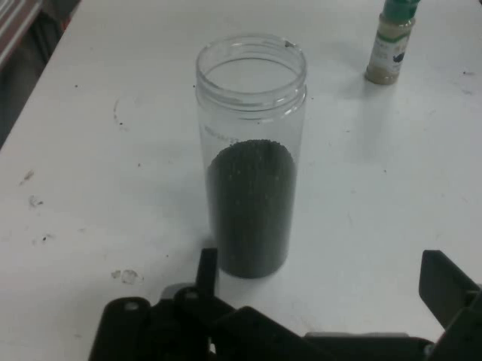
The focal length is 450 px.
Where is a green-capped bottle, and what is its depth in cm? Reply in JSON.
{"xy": [393, 40], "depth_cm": 49.9}
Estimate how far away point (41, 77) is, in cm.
55.7
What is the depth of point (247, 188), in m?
0.280
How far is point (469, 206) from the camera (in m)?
0.410
